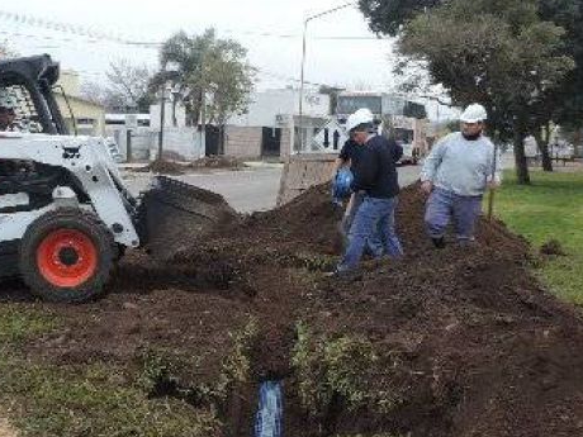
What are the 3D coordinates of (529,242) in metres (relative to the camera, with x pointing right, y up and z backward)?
(3.15, -0.32, -13.01)

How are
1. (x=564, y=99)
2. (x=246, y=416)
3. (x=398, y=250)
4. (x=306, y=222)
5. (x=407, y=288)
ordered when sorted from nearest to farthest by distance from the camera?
(x=246, y=416), (x=407, y=288), (x=398, y=250), (x=306, y=222), (x=564, y=99)

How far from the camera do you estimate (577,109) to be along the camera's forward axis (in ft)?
95.0

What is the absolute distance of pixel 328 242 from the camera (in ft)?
35.6

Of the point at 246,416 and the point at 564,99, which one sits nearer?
the point at 246,416

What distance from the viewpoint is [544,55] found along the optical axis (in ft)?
79.8

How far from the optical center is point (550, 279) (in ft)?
33.3

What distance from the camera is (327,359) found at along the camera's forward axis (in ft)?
19.4

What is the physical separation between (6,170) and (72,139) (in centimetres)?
63

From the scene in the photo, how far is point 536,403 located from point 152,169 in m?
34.5

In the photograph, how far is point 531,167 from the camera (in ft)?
185

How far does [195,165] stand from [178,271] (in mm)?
33626

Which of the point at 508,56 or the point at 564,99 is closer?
the point at 508,56

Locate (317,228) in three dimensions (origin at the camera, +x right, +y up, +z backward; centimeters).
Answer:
(30, -12, -1148)

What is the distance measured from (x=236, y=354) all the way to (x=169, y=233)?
7.88 feet

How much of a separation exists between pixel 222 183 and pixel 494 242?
19471mm

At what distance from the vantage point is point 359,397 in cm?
556

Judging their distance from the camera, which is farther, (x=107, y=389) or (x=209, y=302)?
(x=209, y=302)

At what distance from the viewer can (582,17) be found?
27.8 meters

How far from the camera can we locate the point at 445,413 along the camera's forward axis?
5.14 meters

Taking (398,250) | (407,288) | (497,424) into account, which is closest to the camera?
(497,424)

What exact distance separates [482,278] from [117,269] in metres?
3.39

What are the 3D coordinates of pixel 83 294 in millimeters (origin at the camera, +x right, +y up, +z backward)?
(-1667, -609, -7617)
